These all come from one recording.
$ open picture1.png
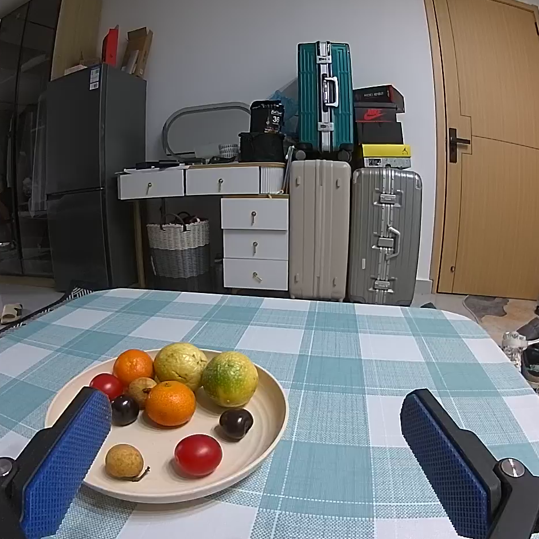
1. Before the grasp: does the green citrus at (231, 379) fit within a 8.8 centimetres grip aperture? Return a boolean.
True
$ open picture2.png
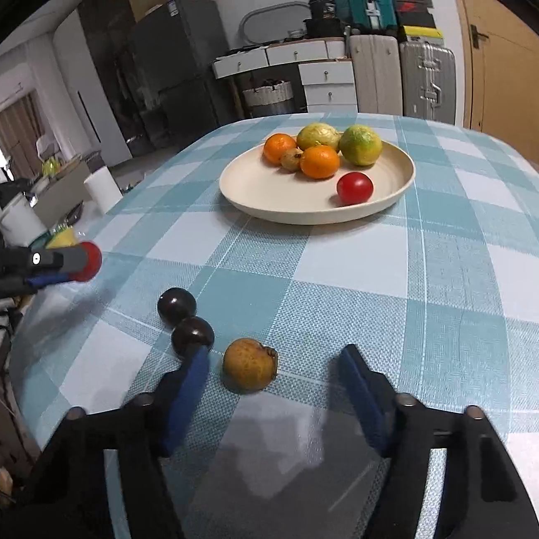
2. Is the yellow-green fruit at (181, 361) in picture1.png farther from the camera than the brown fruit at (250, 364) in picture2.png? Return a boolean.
True
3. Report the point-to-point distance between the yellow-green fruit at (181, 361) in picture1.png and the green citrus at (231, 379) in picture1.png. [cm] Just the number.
5.2
